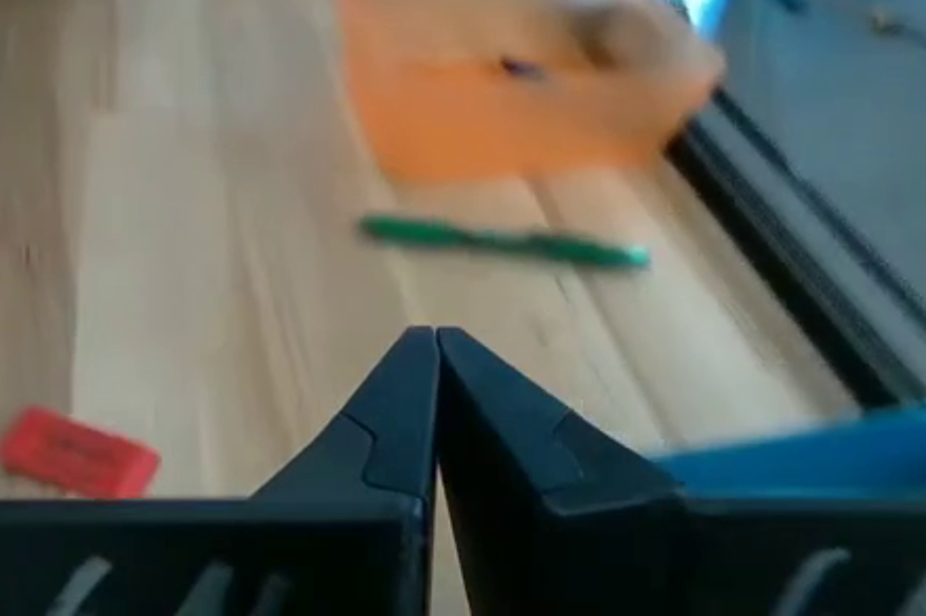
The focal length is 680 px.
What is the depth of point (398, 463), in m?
0.063
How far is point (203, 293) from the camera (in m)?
0.284
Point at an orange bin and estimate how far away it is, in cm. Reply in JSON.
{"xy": [482, 93], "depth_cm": 32.0}
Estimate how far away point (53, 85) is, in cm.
36.2
